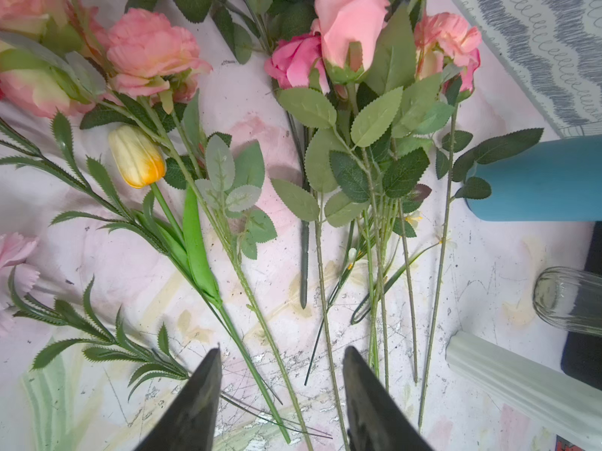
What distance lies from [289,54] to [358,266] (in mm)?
222

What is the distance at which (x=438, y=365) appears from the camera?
39.2 cm

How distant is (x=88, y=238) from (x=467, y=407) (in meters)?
0.557

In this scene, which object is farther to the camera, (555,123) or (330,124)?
(555,123)

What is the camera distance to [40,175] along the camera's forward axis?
173 millimetres

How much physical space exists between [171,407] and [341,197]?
213mm

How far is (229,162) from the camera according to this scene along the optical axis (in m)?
0.188

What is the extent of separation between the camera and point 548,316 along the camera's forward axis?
0.485 metres

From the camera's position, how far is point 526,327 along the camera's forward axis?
0.493m

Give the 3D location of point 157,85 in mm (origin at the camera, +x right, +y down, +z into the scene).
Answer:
(-96, -87, 159)

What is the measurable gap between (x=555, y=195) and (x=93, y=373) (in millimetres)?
488

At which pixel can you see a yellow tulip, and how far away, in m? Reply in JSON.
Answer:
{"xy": [138, 156], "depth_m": 0.175}

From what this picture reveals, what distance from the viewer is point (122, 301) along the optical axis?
8.01 inches

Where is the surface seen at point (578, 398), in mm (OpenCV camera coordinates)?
(280, 164, 283)

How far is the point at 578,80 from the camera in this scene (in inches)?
17.11

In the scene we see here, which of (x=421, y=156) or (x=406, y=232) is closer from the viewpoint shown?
(x=421, y=156)

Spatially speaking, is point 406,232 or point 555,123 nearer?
point 406,232

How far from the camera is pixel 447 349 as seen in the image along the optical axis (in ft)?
1.298
